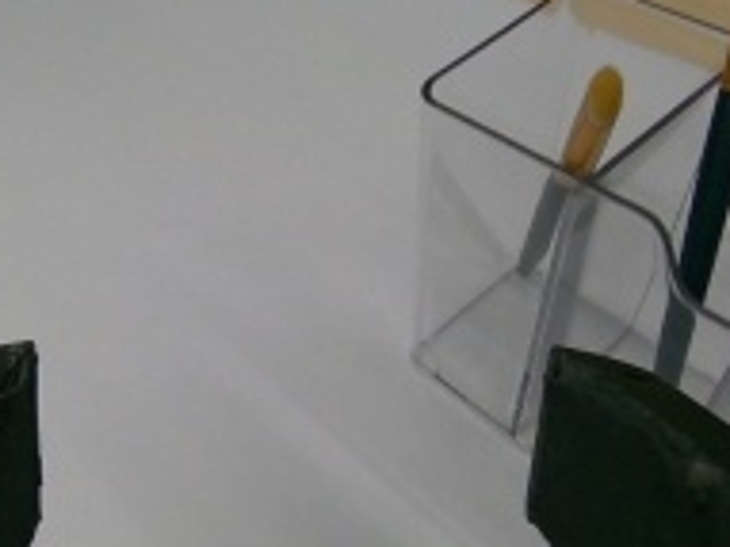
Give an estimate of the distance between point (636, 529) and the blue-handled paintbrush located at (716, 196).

~13.8 centimeters

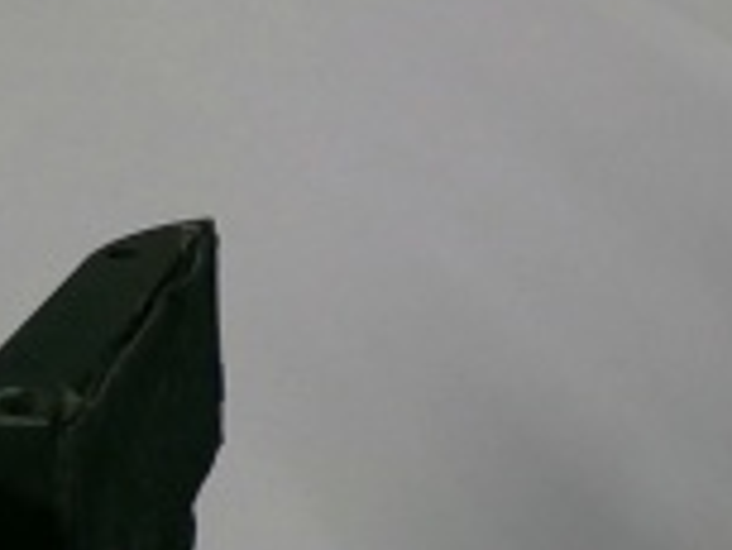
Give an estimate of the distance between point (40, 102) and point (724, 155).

~17.1 centimeters

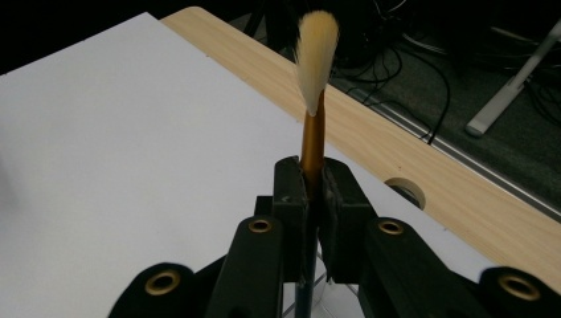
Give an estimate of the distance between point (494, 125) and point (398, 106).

~37.7 centimeters

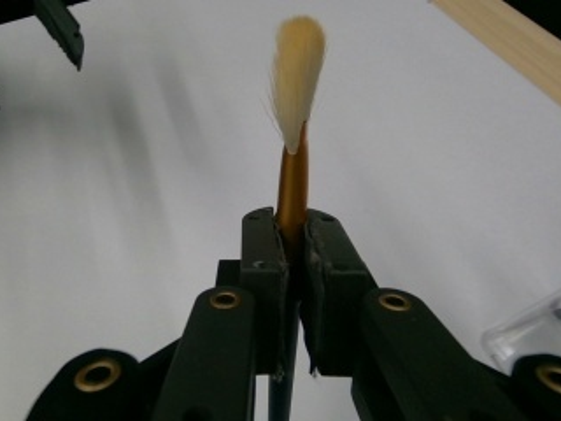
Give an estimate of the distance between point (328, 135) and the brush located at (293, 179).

~25.1 centimeters

